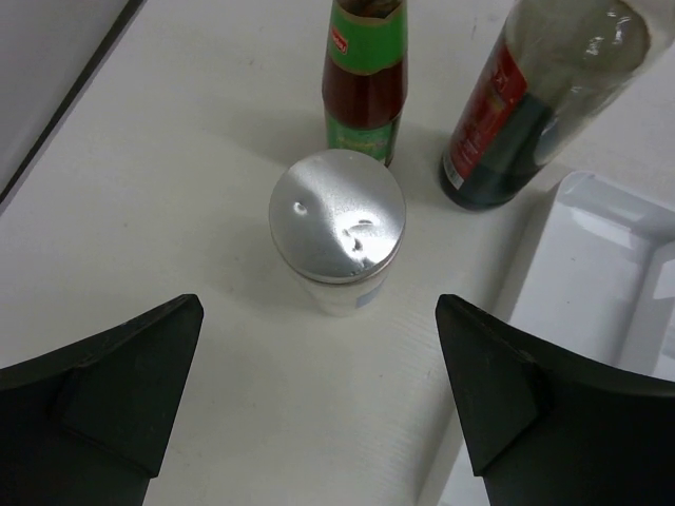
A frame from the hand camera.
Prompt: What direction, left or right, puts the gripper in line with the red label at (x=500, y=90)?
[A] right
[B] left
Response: A

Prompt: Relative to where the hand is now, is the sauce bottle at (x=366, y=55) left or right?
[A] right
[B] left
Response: A

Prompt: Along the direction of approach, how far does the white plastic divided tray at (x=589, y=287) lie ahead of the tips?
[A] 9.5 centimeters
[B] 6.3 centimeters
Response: A

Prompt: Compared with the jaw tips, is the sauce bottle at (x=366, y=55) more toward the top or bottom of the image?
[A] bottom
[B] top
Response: B

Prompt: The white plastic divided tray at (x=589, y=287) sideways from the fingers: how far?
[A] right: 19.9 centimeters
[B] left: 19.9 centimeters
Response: A

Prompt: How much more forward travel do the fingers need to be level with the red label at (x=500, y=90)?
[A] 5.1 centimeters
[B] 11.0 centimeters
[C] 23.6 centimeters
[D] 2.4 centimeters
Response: B

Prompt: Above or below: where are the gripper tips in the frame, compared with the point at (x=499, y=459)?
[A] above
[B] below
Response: A

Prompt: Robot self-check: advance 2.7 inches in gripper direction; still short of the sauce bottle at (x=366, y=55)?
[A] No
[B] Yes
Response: B

